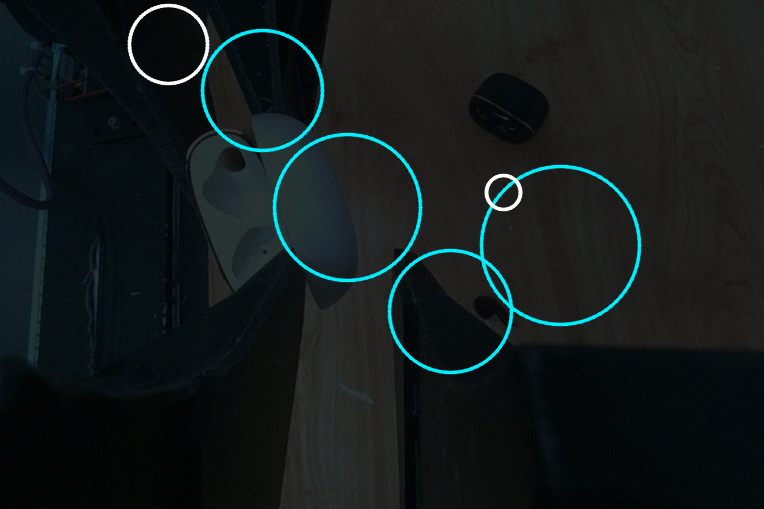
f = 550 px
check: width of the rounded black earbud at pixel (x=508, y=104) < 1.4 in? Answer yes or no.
no

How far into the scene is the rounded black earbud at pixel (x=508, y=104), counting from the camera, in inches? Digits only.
15.4

